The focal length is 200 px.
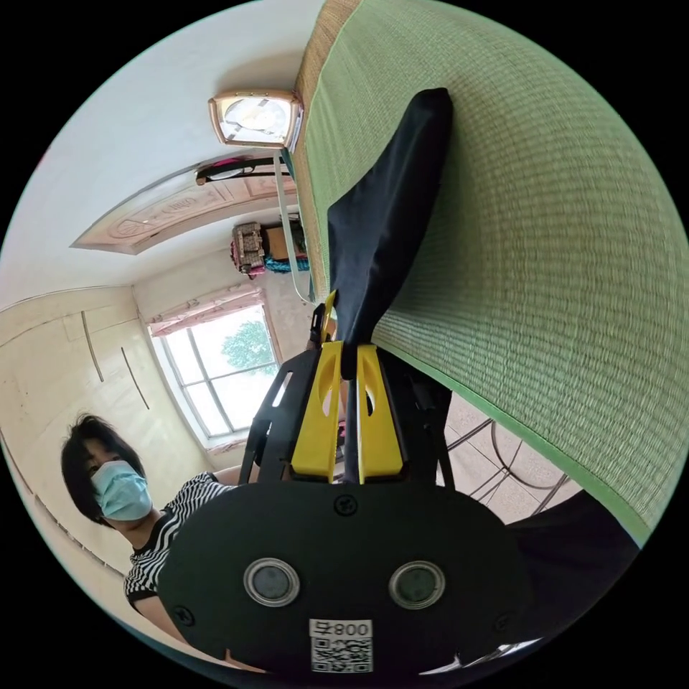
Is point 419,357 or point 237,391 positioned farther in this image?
point 237,391

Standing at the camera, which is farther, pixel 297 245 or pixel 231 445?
pixel 231 445

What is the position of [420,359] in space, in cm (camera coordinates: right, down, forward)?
(9.7, 1.2, 25.6)

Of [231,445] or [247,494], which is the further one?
[231,445]

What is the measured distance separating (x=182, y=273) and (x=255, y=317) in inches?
54.89

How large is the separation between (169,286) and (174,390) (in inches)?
72.20

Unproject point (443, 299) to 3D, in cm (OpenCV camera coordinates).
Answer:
(10.5, -5.6, 20.0)

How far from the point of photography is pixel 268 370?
344.7cm

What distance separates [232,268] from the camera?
2544 mm

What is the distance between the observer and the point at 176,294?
7.818ft

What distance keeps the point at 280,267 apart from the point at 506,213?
8.869 feet

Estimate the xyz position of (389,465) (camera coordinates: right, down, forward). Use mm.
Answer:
(14, 39, 61)

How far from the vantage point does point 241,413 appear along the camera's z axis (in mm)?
3593

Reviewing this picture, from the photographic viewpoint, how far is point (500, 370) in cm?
14.6

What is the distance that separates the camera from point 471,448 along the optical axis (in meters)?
0.94

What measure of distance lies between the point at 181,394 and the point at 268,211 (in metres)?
3.52

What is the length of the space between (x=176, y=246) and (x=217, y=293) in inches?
38.81

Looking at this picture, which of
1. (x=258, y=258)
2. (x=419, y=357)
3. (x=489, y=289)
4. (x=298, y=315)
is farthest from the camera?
(x=298, y=315)

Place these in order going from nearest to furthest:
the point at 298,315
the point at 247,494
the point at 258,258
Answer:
the point at 247,494 < the point at 258,258 < the point at 298,315

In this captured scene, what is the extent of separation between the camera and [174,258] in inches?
78.23

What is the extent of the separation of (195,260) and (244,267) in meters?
1.24

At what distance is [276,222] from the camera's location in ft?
6.64

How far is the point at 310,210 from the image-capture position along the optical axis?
0.67 metres
